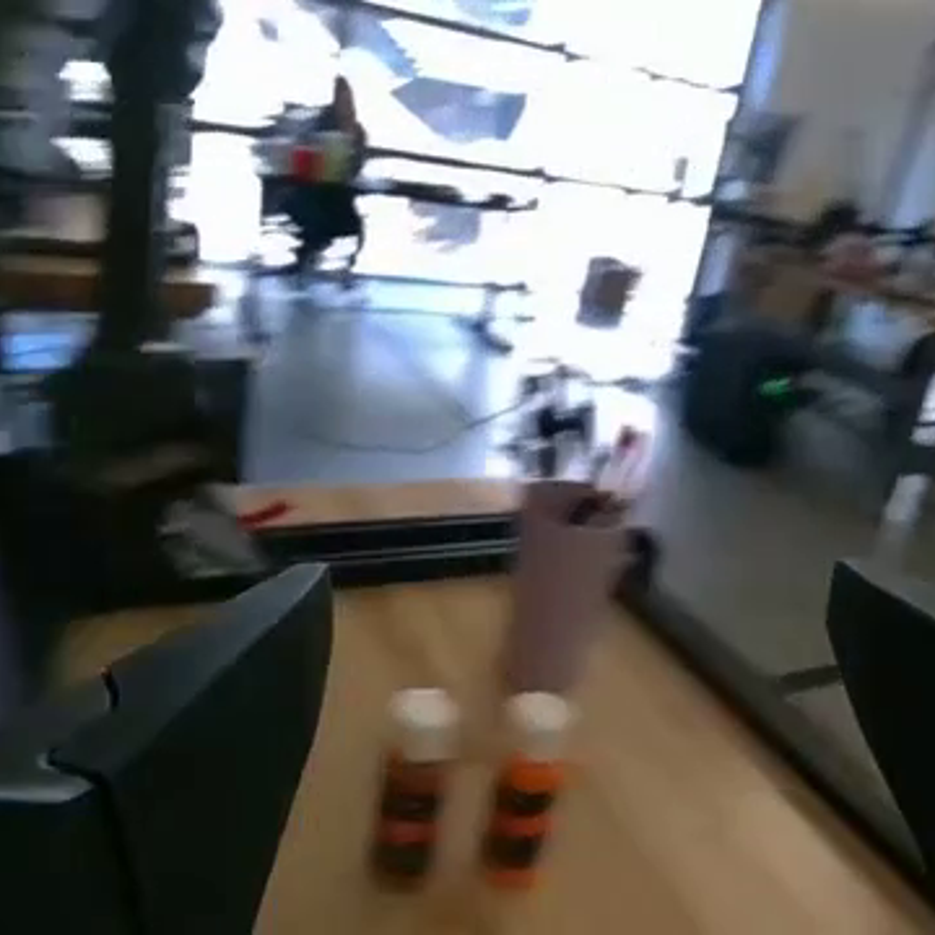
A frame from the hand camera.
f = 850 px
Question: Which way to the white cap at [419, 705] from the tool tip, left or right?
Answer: left

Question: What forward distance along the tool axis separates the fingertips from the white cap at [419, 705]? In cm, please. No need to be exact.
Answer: 23

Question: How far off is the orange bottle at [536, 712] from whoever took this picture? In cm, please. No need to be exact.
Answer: 40

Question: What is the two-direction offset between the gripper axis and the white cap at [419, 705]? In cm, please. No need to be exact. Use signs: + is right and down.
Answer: [-6, 19]

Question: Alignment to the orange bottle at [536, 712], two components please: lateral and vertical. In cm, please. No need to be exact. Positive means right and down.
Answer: [0, 19]

